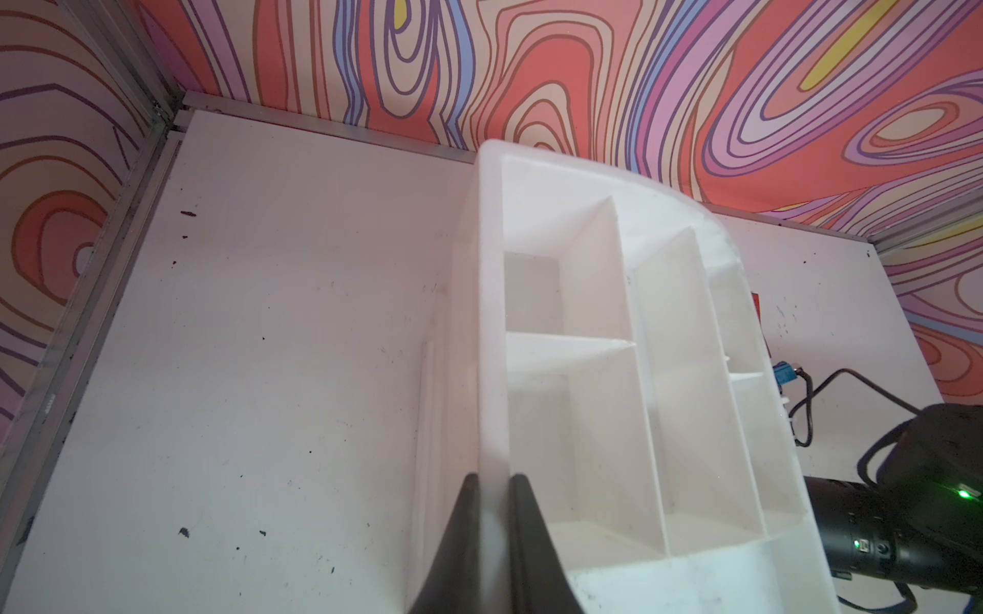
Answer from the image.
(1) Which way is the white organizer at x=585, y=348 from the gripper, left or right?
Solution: That's right.
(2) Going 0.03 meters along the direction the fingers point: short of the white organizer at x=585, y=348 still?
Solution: Yes.
